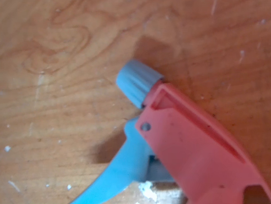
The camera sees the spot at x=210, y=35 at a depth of 7.7 centimeters.
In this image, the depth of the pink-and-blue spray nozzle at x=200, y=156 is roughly 7.4 centimeters.
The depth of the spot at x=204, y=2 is 7.6 centimeters.
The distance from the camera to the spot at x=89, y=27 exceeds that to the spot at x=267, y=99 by 3.1 centimeters.
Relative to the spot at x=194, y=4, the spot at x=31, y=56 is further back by 4.7 centimeters.
